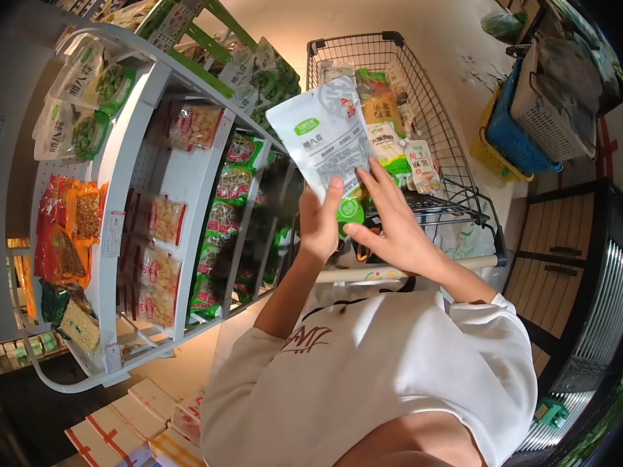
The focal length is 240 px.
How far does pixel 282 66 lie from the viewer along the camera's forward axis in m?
0.752

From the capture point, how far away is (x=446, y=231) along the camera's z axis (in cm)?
127.5

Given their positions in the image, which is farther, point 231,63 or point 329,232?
point 231,63

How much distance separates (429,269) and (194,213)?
0.606m

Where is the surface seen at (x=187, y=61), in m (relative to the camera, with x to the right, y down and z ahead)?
(-0.314, -0.455, 0.441)

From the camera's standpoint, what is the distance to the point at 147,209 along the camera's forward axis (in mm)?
617

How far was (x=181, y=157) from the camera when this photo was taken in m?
0.646

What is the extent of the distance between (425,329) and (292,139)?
0.898ft

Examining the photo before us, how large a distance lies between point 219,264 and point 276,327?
599 mm

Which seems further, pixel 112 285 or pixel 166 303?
pixel 166 303

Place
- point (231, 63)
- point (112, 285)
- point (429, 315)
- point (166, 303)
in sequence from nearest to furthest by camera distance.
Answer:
point (429, 315)
point (112, 285)
point (231, 63)
point (166, 303)

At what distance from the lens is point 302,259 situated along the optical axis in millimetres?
319

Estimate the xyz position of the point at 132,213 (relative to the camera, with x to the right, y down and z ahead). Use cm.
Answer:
(-57.2, -6.8, 60.8)

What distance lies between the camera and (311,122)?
26.4 cm

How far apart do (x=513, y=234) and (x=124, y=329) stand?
206.9 centimetres

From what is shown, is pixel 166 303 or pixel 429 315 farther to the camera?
pixel 166 303

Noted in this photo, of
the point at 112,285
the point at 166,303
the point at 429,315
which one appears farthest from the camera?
the point at 166,303

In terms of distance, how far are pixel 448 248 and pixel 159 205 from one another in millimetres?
1415

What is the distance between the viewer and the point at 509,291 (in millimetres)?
1085

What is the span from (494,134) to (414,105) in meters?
0.549

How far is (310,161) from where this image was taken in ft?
0.911

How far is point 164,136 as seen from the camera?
56.9 cm

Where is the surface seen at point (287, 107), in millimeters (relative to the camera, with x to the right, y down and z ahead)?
(-26, -148, 250)
